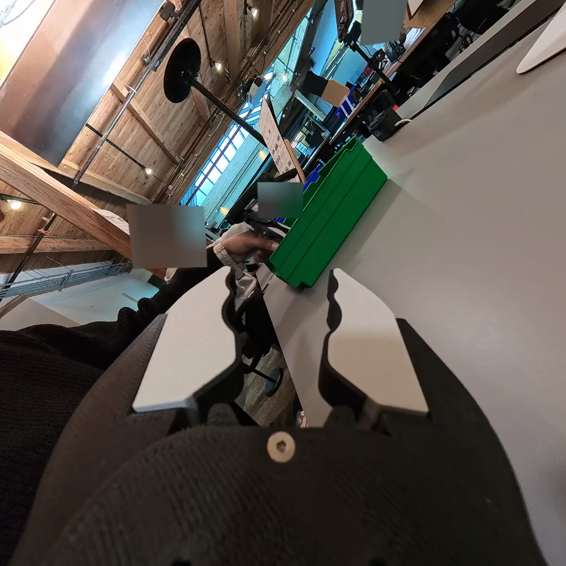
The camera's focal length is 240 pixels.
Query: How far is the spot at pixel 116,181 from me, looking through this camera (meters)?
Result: 4.484 m
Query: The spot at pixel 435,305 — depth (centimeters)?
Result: 19.5 cm
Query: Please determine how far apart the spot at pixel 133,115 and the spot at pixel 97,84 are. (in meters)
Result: 2.403 m
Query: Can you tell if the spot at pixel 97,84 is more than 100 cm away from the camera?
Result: Yep
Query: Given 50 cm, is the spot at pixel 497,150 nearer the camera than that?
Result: Yep
